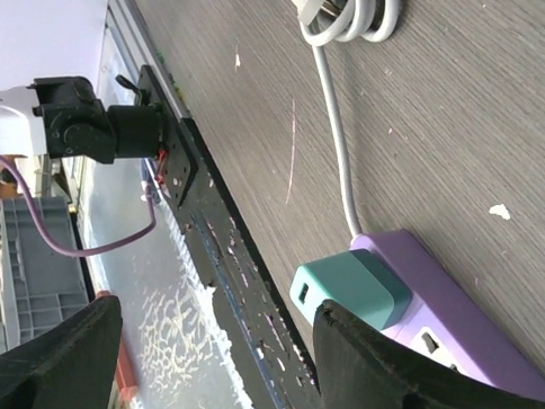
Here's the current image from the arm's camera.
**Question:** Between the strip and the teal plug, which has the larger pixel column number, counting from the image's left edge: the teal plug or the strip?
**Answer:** The strip.

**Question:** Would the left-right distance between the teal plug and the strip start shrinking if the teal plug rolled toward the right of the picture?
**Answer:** Yes.

